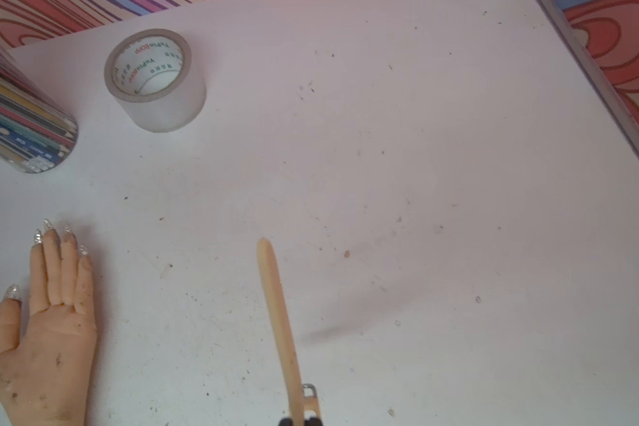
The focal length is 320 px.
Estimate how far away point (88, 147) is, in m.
0.378
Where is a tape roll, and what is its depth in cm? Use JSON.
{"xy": [153, 78], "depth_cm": 38.8}
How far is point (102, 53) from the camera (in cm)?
42.1
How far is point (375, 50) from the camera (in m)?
0.399
